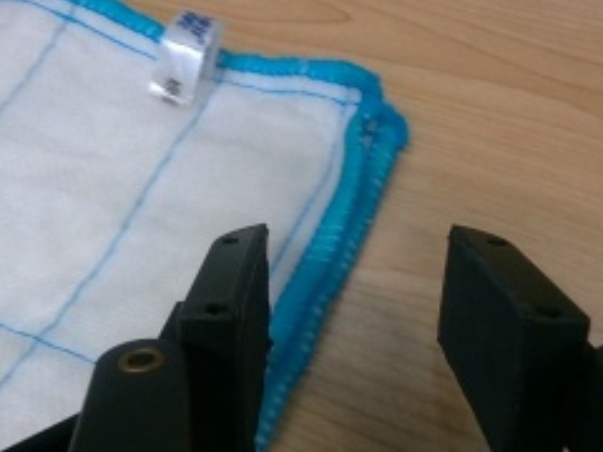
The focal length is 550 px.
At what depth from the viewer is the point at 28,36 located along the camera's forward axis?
17.9cm

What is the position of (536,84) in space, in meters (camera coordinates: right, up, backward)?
(0.064, 0.038, -0.149)

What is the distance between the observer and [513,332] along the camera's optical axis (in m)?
0.07

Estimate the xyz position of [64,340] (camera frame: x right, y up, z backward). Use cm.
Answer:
(-5.5, -2.7, -12.6)

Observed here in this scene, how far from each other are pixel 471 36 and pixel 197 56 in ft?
0.26

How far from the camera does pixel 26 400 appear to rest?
0.12 metres

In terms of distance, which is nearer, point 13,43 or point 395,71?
point 395,71

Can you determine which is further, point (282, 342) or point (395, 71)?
point (395, 71)

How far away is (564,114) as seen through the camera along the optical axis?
0.470 feet

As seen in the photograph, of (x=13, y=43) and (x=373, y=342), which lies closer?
(x=373, y=342)

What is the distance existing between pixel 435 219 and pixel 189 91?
2.98 inches

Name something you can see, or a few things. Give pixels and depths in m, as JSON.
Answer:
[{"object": "blue hem", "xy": [337, 237], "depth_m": 0.129}, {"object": "small white label", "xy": [187, 53], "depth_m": 0.144}]

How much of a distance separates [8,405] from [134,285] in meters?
0.04

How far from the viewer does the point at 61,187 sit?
14.9 cm

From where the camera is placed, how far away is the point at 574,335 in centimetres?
6.7

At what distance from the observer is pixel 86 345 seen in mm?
124

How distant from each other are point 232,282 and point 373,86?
91 mm

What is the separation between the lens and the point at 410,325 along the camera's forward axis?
11.9cm
